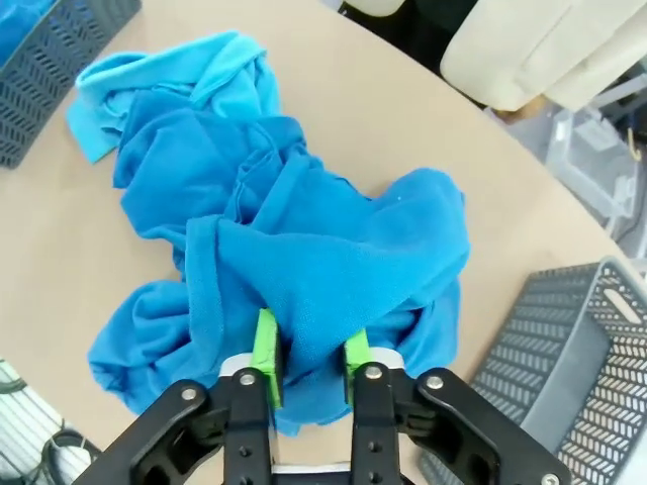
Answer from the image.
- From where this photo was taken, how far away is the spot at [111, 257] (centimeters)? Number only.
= 34.4
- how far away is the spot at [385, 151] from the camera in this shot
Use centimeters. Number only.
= 38.4
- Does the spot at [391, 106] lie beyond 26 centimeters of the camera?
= Yes
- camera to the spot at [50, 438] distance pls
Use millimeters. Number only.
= 436
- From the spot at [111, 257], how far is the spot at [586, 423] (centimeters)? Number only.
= 62.6
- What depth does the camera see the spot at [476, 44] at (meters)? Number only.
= 0.420
